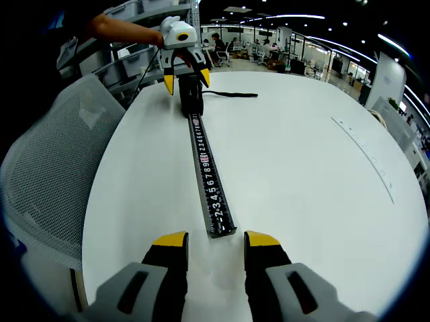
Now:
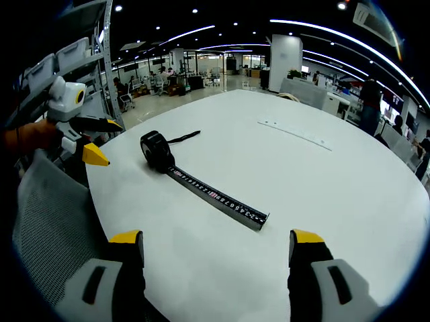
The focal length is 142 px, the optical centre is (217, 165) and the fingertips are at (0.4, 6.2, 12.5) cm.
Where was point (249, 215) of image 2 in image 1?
[217, 208]
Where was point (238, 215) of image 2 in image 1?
[204, 201]
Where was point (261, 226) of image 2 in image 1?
[216, 235]
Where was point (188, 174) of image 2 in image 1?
[204, 126]
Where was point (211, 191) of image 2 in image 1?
[207, 154]
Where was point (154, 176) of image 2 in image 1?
[176, 116]
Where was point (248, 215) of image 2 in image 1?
[214, 208]
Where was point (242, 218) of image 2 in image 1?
[205, 208]
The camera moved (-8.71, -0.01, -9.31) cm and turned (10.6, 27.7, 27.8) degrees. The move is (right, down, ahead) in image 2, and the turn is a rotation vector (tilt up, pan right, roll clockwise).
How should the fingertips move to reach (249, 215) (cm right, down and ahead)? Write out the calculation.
Same point in image 1: (217, 208)
Lens distortion: small
Without the rotation = (217, 208) rotated by (-10.6, -27.7, -27.8) degrees = (175, 256)
Parallax in x = 175 - 249 = -74 px
Pixels from centre = 175 - 217 = -42 px
Depth = (focal length * move right - pixels from centre * move ahead) / parallax = (142 * (-8.71) - (-42) * (-9.31)) / (-74) = (-1236.82 - 391.02) / (-74) = -1627.84 / (-74) = 22.0 cm
Right of the camera ~ 5.3 cm
Down from the camera ~ 8.1 cm
From the fingertips = (right, down, depth) - fingertips = (5.3, 8.1, 22.0) - (0.4, 6.2, 12.5) = (4.9, 1.9, 9.5) cm
Between the fingers? no
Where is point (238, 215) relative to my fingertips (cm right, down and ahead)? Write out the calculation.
Same point in image 1: (204, 201)
Lens distortion: small
Without the rotation = (204, 201) rotated by (-10.6, -27.7, -27.8) degrees = (156, 259)
Parallax in x = 156 - 238 = -82 px
Pixels from centre = 156 - 217 = -61 px
Depth = (focal length * move right - pixels from centre * move ahead) / parallax = (142 * (-8.71) - (-61) * (-9.31)) / (-82) = (-1236.82 - 567.91) / (-82) = -1804.73 / (-82) = 22.0 cm
Right of the camera ~ 3.5 cm
Down from the camera ~ 8.2 cm
From the fingertips = (right, down, depth) - fingertips = (3.5, 8.2, 22.0) - (0.4, 6.2, 12.5) = (3.1, 2.0, 9.5) cm
Between the fingers? no
